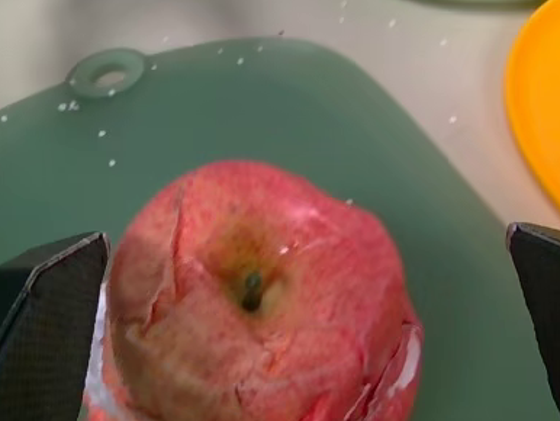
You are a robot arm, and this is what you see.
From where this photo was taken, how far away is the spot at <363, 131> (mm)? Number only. 224
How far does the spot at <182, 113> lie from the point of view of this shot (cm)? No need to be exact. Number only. 24
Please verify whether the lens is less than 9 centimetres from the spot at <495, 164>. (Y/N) N
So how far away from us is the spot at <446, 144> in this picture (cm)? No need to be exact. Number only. 22
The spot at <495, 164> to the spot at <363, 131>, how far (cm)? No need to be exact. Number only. 5
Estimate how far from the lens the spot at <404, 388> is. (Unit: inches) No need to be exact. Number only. 5
